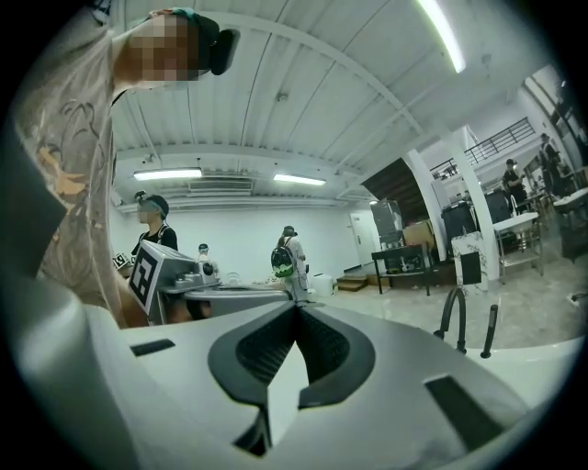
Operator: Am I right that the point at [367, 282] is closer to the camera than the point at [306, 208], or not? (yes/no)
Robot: yes
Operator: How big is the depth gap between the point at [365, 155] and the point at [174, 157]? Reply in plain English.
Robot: Something like 102 cm.
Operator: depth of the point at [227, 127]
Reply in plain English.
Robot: About 147 cm.
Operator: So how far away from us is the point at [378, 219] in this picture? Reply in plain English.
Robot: It's roughly 279 cm from the lens.
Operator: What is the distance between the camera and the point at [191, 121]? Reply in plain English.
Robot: The point at [191, 121] sits about 118 cm away.
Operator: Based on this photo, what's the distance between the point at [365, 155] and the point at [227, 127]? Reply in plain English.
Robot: Roughly 261 cm in a straight line.
